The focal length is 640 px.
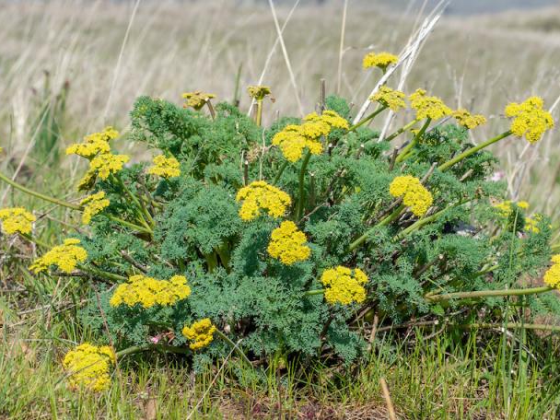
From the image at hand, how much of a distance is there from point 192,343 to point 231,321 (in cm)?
15

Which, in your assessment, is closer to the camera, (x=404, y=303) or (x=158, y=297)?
(x=158, y=297)

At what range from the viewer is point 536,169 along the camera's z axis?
19.3 ft

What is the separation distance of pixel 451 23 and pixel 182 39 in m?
18.8

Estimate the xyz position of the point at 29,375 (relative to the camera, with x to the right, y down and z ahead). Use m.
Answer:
(-0.86, 0.57, 2.24)

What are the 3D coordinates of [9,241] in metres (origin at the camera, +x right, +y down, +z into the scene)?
(-1.26, 0.15, 3.04)

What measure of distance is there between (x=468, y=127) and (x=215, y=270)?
1.11 meters

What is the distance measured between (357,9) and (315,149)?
91.4 ft

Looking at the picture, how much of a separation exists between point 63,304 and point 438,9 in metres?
2.35

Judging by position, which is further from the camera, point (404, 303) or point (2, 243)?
point (2, 243)

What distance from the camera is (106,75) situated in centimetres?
754

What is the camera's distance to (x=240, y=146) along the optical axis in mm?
2559

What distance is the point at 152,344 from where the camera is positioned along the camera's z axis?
2197mm

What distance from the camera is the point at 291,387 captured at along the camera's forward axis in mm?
2225

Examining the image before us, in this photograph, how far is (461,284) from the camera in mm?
2385

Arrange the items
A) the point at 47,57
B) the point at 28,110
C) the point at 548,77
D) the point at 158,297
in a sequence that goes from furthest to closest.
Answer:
the point at 47,57
the point at 28,110
the point at 548,77
the point at 158,297

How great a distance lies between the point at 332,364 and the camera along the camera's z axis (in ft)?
8.02

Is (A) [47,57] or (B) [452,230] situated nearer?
(B) [452,230]

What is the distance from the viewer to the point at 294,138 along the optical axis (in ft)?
6.40

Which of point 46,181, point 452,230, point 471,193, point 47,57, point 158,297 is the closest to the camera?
point 158,297

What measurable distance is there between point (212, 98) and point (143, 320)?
106 centimetres

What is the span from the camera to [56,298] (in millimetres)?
2734

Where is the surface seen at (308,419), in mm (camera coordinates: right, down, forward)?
(97, 722, 2205)
